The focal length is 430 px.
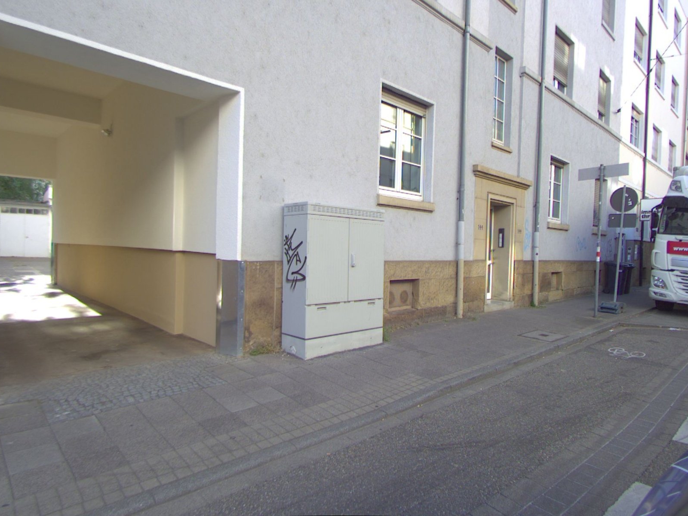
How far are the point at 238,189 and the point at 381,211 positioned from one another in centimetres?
250

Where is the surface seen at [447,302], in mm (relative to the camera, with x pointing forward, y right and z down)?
(8142, 1981, 804)

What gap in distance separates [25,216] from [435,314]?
84.5 ft

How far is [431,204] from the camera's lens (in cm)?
761

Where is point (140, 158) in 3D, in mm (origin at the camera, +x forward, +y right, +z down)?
(7189, -3439, -1615)

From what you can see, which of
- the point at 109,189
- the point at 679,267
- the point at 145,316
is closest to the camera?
the point at 145,316

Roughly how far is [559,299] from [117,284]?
11.0 m

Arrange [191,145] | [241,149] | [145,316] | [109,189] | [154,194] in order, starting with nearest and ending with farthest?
[241,149]
[191,145]
[154,194]
[145,316]
[109,189]

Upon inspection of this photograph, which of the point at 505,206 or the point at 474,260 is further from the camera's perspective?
the point at 505,206

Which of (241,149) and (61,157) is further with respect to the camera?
(61,157)

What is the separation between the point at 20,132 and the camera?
465 inches

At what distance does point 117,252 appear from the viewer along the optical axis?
8.43m

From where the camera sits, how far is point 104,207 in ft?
28.7

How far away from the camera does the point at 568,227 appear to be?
12285mm

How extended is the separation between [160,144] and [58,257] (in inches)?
328

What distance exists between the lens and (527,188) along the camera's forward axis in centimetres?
1037

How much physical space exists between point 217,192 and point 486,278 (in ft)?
19.9

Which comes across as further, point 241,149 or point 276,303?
point 276,303

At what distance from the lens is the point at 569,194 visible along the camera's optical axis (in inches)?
489

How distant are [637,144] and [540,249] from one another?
10.0 m

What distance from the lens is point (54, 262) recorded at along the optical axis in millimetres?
12622

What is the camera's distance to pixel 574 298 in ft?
39.6

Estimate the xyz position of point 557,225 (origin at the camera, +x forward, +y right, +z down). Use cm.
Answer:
(1162, 582, -86)
